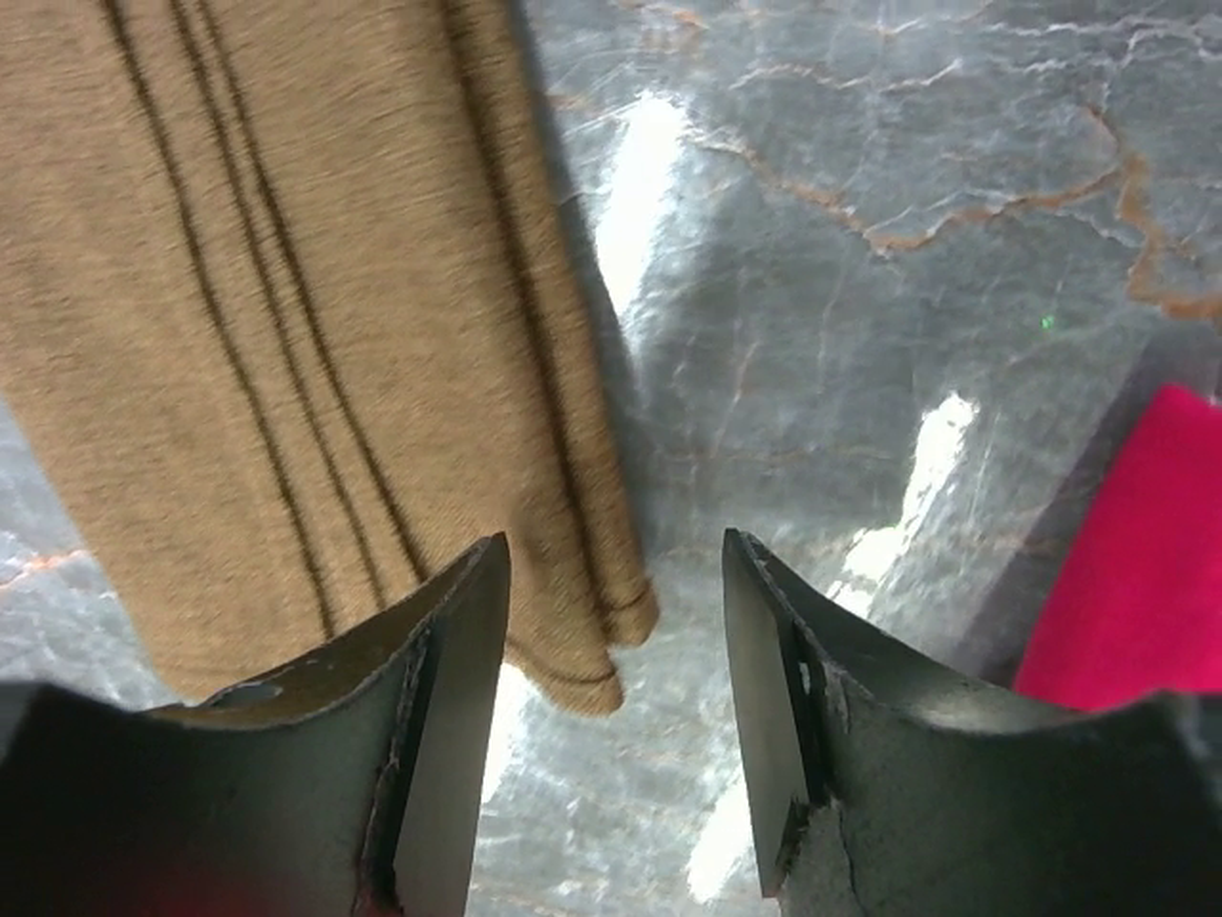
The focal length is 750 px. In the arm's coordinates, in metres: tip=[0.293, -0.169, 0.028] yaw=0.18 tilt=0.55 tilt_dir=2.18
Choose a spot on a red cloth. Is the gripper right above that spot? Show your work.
Red cloth: pixel (1131, 621)
Spot straight below the gripper: (626, 531)
Offset right in the picture: about 0.090 m
Offset up in the picture: about 0.002 m
Picture right, in the arm's axes = (cos(yaw), sin(yaw)) = (cos(0.18), sin(0.18)) = (0.984, 0.179)
Picture up, in the arm's axes = (-sin(yaw), cos(yaw)) = (-0.179, 0.984)
Move = offset right * picture right + offset up * picture up = 0.090 * (0.984, 0.179) + 0.002 * (-0.179, 0.984) = (0.088, 0.018) m
Goal = tip + move = (0.293, -0.169) + (0.088, 0.018) = (0.381, -0.151) m
Distance to move = sqrt(0.088^2 + 0.018^2) = 0.090 m
Lined up (within 0.02 m)? 0.090 >= 0.02, so no
